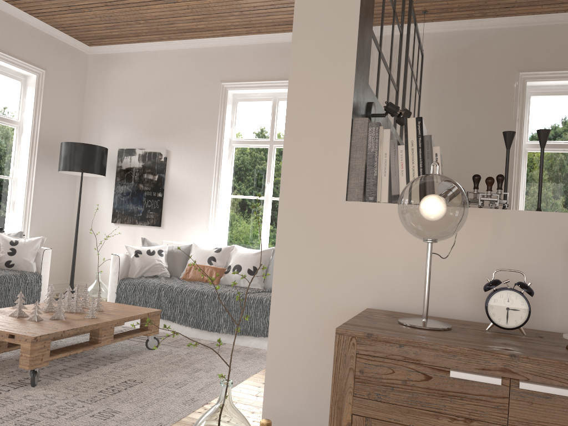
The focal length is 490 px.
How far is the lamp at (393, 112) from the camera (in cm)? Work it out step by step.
Edges: (366, 107), (410, 116)
True size ≈ 17.0 cm
Size in the image = √((410 - 366)² + (116 - 107)²) = 45 px
Distance from the camera = focal length × true size / size in the image = 490 × 17.0 / 45 = 185.1 cm
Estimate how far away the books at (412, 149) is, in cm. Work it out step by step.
Edges: (411, 117), (414, 179)
True size ≈ 20.3 cm
Size in the image = √((414 - 411)² + (179 - 117)²) = 62 px
Distance from the camera = focal length × true size / size in the image = 490 × 20.3 / 62 = 160.4 cm
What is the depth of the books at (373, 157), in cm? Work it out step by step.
Edges: (375, 122), (372, 202)
True size ≈ 27.0 cm
Size in the image = √((375 - 372)² + (202 - 122)²) = 80 px
Distance from the camera = focal length × true size / size in the image = 490 × 27.0 / 80 = 165.4 cm
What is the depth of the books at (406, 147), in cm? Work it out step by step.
Edges: (405, 123), (407, 182)
True size ≈ 19.8 cm
Size in the image = √((407 - 405)² + (182 - 123)²) = 59 px
Distance from the camera = focal length × true size / size in the image = 490 × 19.8 / 59 = 164.4 cm
